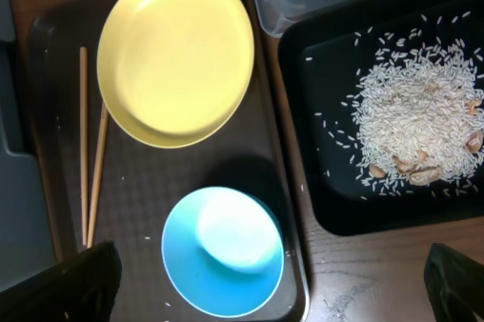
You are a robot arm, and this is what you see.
camera range to the light-blue bowl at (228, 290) (m) = 0.309
the yellow plate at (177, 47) from gripper fingertips (m) = 0.303
left or right from the gripper to the light-blue bowl = left
